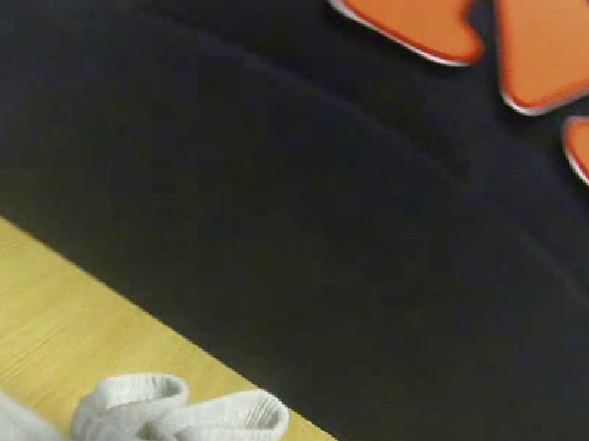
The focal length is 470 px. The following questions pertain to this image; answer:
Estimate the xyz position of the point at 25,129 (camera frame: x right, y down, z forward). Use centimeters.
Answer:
(-27.6, -12.8, 43.4)

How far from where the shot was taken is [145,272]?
0.443 metres

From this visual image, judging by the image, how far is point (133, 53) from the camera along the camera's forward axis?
15.51 inches

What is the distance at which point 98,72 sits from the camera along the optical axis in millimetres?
405

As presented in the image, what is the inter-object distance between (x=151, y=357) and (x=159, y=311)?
0.070m

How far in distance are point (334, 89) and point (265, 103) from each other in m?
0.060

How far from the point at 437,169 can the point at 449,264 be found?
0.287ft

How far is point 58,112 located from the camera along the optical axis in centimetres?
42.5

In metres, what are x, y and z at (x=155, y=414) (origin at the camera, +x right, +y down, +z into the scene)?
(-0.042, 0.070, 0.129)

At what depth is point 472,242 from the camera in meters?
0.375

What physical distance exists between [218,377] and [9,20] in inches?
20.26

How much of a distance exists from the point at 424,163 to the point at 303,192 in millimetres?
109

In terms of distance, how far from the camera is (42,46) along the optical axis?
0.414m

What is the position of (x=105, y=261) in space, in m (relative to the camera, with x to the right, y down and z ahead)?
(-0.196, 0.046, 0.448)

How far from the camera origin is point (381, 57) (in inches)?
13.97

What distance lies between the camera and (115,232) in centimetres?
44.0

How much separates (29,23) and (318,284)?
432mm

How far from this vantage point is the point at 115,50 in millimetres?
397
